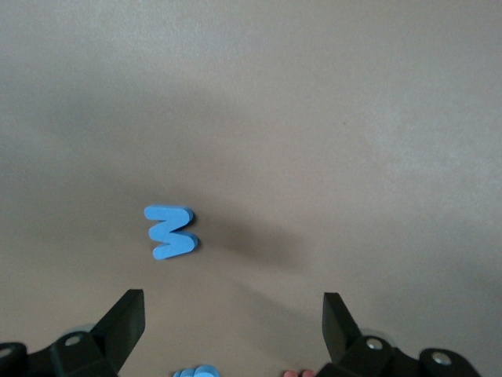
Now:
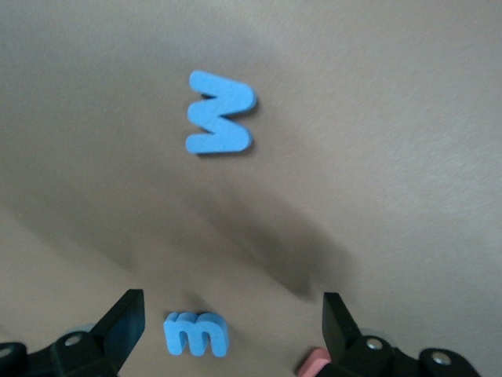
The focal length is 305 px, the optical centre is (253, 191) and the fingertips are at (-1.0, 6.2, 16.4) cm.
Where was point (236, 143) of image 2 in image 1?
[186, 246]
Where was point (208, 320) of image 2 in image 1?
[202, 372]
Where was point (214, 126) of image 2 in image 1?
[168, 239]
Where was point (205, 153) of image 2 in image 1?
[168, 257]
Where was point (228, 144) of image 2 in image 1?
[181, 249]
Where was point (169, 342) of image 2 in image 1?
out of view
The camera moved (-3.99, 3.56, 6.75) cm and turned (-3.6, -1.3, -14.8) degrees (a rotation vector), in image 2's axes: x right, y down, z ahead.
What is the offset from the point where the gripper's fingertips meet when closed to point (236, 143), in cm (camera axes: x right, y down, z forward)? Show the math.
Match in image 1: (186, 246)
Lens distortion: small
With the camera's turn undone = (186, 246) rotated by (3.6, 1.3, 14.8) degrees = (184, 209)
Parallax in y = 209 - 143 = 66 px
Pixels from centre = 209 - 191 = 18 px
Depth = (focal length × move down - pixels from centre × move ahead) / parallax = (305 × 3.56 - 18 × 6.75) / 66 = (1085.8 - 121.5) / 66 = 964.3 / 66 = 14.6 cm
Right of the camera = (x - centre x) × depth / focal length = (236 - 253) × 14.6 / 305 = -0.8 cm
Down from the camera = (y - centre y) × depth / focal length = (143 - 191) × 14.6 / 305 = -2.3 cm
Offset = (right, down, depth) - fingertips = (-0.8, -2.3, 14.6) - (-1.0, 6.2, 16.4) = (0.2, -8.5, -1.8) cm
Between the fingers? no
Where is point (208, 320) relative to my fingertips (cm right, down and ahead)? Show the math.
Match in image 1: (202, 372)
Lens distortion: small
With the camera's turn undone = (202, 372) rotated by (3.6, 1.3, 14.8) degrees = (170, 329)
Parallax in x = 170 - 208 = -38 px
Pixels from centre = 170 - 253 = -83 px
Depth = (focal length × move right - pixels from centre × move ahead) / parallax = (305 × (-3.99) - (-83) × 6.75) / (-38) = (-1216.95 - (-560.25)) / (-38) = -656.7 / (-38) = 17.3 cm
Right of the camera = (x - centre x) × depth / focal length = (208 - 253) × 17.3 / 305 = -2.6 cm
Down from the camera = (y - centre y) × depth / focal length = (320 - 191) × 17.3 / 305 = 7.3 cm
Offset = (right, down, depth) - fingertips = (-2.6, 7.3, 17.3) - (-1.0, 6.2, 16.4) = (-1.6, 1.1, 0.9) cm
Between the fingers? maybe
